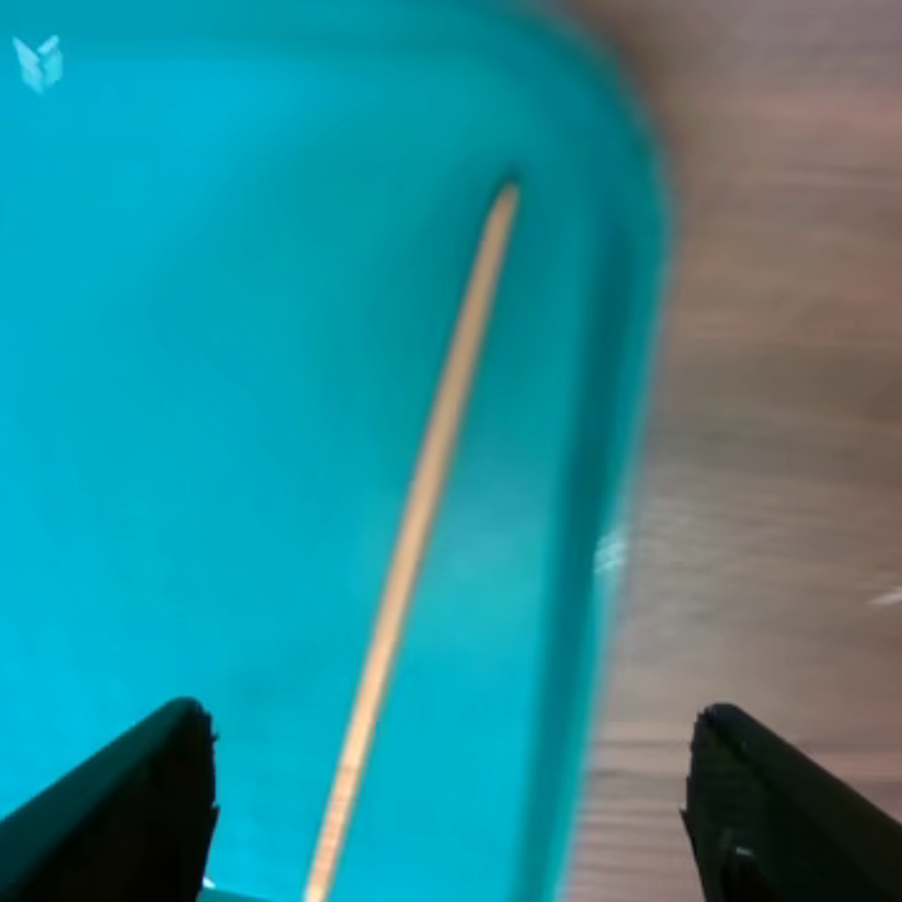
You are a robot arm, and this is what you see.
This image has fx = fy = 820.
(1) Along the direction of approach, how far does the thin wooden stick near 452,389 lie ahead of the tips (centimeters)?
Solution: 10.1 cm more.
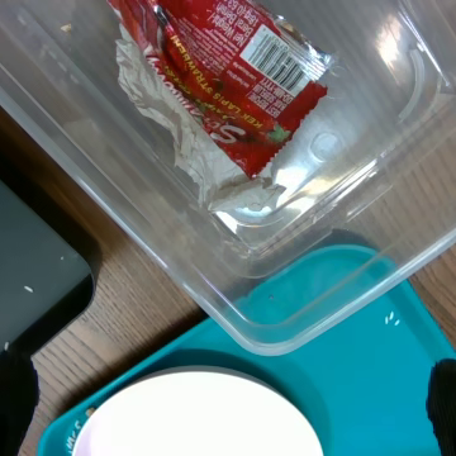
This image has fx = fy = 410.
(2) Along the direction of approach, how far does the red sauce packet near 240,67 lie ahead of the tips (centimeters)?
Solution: 12.8 cm more.
